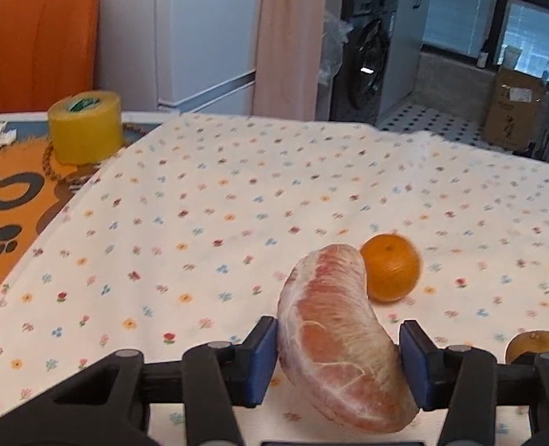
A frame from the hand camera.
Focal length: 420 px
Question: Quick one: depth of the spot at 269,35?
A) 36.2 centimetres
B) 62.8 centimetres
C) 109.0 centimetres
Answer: C)

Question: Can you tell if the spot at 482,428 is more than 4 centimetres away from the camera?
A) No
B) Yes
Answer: B)

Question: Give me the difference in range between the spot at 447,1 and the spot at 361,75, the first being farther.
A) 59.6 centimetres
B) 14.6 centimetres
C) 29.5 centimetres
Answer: A)

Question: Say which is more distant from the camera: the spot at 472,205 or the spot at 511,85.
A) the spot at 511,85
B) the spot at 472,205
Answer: A)

